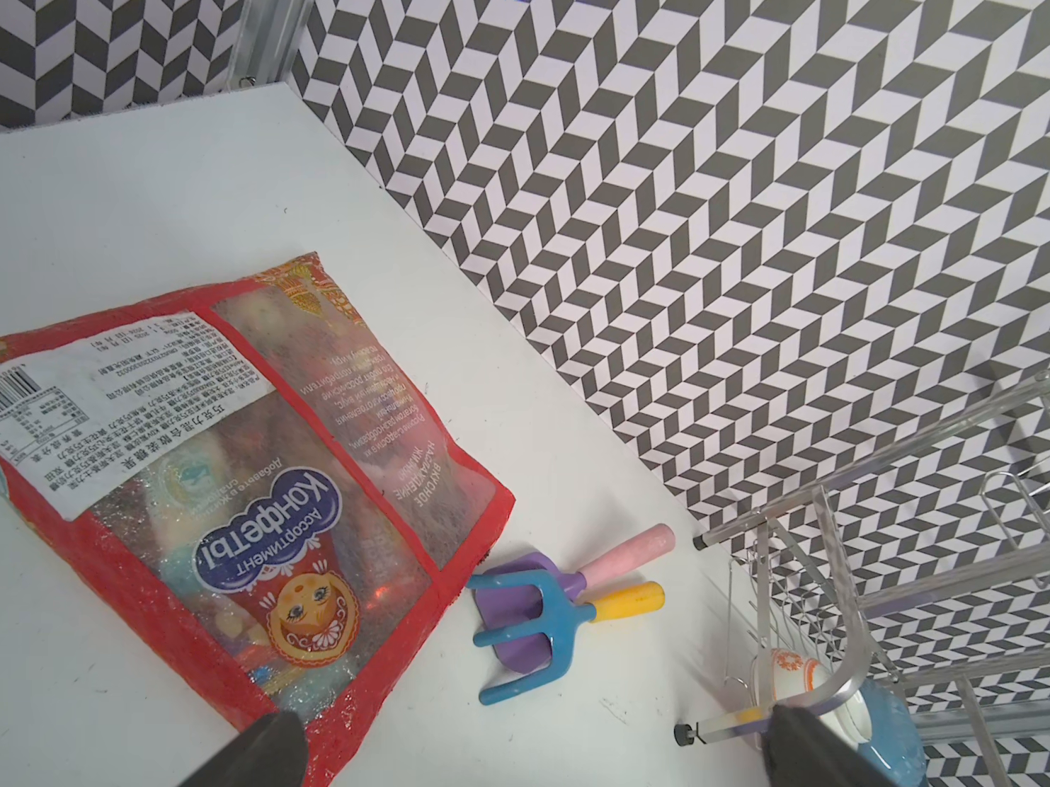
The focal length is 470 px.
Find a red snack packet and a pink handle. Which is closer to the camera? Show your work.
Red snack packet: pixel (208, 437), depth ≈ 23.7 cm
Pink handle: pixel (652, 543), depth ≈ 45.2 cm
Compare the depths: 23.7 < 45.2
Closer to the camera: red snack packet
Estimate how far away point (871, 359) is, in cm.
46.4
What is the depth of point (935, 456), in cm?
50.4
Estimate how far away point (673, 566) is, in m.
0.551
